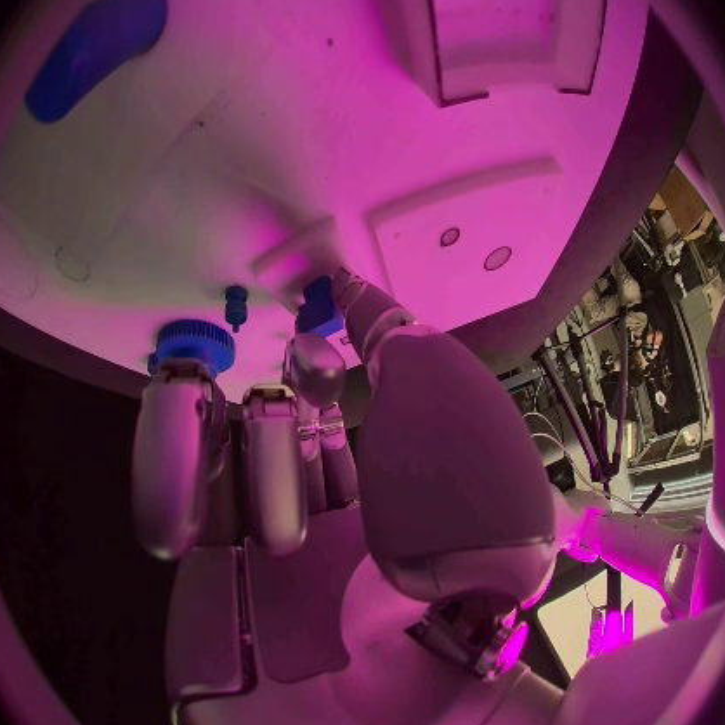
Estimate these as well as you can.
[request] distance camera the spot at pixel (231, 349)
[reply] Maybe 161 millimetres.
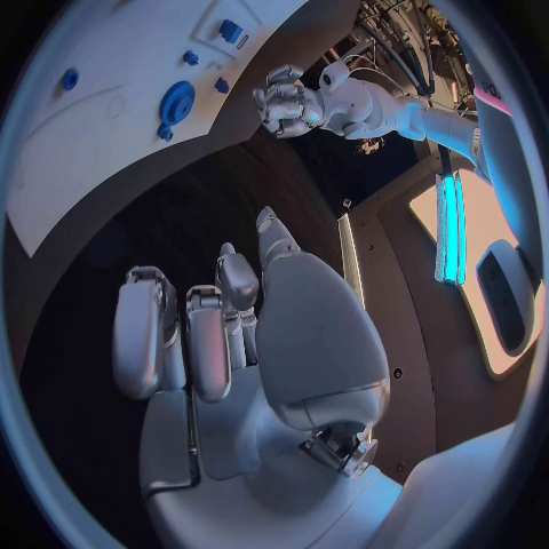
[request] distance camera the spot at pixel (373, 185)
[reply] Maybe 2324 millimetres.
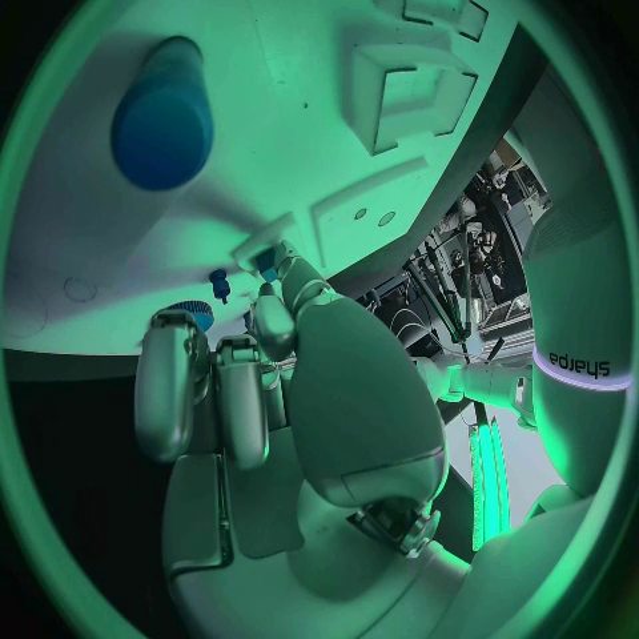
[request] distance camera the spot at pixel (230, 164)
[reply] Maybe 68 millimetres.
